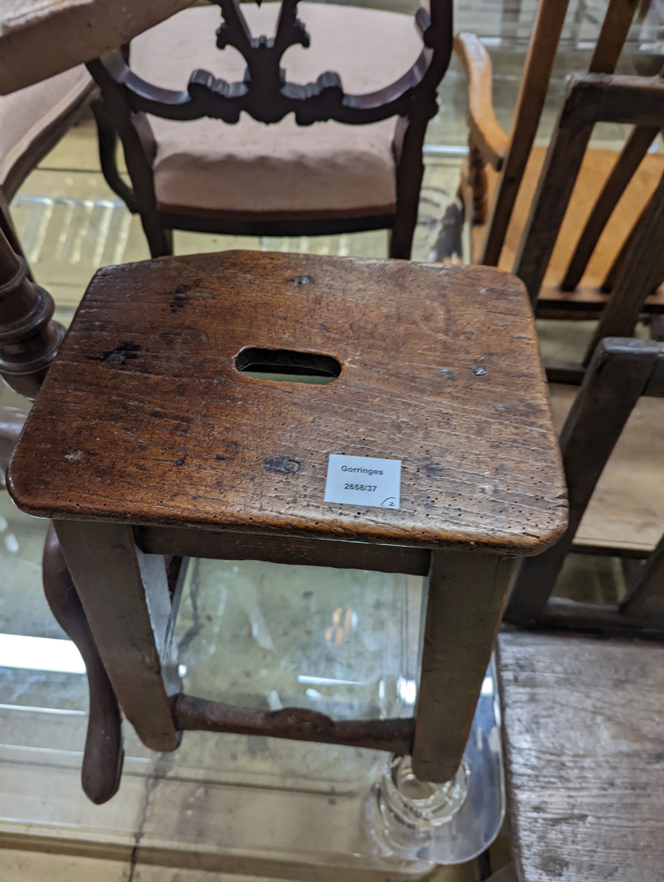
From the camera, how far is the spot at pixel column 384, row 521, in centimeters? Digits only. 56.8
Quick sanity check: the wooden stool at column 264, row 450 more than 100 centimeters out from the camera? No.
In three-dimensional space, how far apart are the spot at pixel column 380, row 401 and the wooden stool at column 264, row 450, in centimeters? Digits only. 8.1
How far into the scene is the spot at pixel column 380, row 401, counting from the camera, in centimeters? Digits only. 61.5
